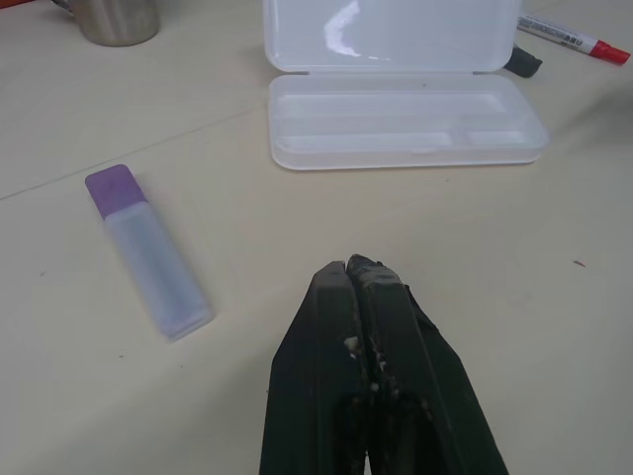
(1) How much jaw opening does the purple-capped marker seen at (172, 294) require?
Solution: 2.5 centimeters
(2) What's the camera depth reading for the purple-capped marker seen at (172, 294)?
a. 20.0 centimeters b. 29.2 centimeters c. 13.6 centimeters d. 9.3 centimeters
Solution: a.
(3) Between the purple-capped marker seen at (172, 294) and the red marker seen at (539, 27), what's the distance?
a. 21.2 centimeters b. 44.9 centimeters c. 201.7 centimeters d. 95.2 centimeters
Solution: b.
